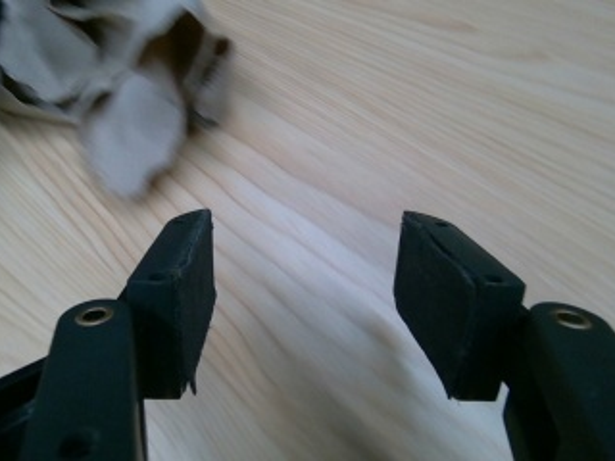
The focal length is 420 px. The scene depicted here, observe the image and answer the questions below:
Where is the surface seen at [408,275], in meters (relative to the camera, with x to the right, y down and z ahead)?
(0.023, 0.010, 0.098)

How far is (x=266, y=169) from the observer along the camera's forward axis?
0.153 metres

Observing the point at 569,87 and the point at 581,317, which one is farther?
the point at 569,87

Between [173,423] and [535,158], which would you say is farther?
[535,158]

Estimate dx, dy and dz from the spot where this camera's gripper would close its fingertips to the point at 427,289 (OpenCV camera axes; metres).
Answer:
(0.026, 0.006, -0.024)

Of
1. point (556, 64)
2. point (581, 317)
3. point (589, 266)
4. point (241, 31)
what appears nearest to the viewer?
point (581, 317)

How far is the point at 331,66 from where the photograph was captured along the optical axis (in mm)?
183

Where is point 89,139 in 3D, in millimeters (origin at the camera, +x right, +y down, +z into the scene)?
(-86, -36, 157)

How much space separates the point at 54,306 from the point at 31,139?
0.274 feet

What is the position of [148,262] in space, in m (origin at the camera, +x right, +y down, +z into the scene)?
(-0.029, 0.006, 0.074)

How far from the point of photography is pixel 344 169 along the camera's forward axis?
5.99 inches

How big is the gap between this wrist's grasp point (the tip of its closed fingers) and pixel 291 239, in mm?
26

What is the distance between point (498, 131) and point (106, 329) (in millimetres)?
150

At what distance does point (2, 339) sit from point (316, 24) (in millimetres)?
183

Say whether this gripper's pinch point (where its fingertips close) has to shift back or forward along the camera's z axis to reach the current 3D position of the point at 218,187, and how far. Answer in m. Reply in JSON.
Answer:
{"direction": "forward", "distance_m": 0.037}

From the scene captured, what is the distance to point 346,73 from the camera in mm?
180

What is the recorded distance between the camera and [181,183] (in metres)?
0.151

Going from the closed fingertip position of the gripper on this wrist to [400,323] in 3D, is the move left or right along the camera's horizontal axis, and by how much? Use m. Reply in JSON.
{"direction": "right", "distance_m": 0.027}

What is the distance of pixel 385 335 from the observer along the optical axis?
0.121m

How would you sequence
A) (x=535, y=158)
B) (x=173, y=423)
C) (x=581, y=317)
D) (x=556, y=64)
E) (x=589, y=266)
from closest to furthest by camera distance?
(x=581, y=317) < (x=173, y=423) < (x=589, y=266) < (x=535, y=158) < (x=556, y=64)

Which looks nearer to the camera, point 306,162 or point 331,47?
point 306,162

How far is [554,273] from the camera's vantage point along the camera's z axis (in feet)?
0.425

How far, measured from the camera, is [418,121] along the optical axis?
0.538 ft

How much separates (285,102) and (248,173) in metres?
0.040

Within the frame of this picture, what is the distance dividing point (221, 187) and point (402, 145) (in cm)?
6.8

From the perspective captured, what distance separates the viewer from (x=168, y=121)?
15.4 cm

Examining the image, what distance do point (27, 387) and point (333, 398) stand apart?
74 millimetres
